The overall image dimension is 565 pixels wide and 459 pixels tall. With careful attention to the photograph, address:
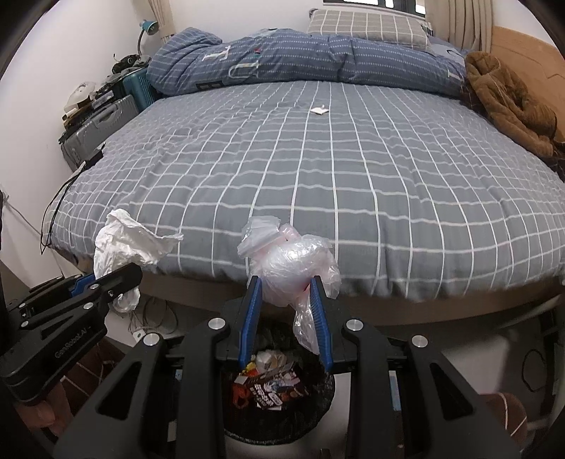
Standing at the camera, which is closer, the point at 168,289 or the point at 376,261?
the point at 376,261

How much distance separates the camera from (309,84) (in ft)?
2.360

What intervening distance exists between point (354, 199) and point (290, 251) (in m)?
0.153

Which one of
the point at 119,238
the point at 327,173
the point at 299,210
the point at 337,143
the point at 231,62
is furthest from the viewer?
the point at 231,62

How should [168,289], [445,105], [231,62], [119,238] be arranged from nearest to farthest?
1. [119,238]
2. [168,289]
3. [445,105]
4. [231,62]

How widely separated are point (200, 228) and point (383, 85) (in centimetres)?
91.0

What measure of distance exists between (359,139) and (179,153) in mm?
349

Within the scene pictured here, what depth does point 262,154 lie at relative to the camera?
34.7 centimetres

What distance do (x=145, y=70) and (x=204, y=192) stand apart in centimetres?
121.0

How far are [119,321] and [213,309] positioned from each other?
64.9 centimetres

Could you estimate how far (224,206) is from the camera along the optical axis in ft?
0.867

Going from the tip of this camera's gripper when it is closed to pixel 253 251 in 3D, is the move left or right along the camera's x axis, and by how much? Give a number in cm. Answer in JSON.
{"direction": "left", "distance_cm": 2.3}

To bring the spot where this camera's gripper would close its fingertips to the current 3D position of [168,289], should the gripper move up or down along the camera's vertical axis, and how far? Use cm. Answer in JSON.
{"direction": "down", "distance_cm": 8.7}

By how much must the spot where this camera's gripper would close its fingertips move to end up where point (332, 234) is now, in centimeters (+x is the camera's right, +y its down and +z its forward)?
(4.7, -3.2, 9.8)

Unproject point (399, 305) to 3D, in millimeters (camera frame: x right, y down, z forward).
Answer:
(177, 119, 298)

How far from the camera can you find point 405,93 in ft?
2.120

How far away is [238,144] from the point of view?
1.261 ft

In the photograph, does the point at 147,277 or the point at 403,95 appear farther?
the point at 403,95

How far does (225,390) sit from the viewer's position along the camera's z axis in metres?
0.410

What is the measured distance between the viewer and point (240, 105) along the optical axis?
1.883 feet

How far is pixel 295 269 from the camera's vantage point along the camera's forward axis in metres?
0.120

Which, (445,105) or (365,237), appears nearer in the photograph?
(365,237)

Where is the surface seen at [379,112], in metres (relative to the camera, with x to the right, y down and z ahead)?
(0.238, -0.304, 0.465)

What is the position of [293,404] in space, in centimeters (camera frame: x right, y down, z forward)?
(1.4, 43.3, 41.2)

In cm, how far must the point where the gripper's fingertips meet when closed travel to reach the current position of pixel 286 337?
36.9

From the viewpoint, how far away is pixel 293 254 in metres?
0.122

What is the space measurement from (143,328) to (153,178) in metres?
0.669
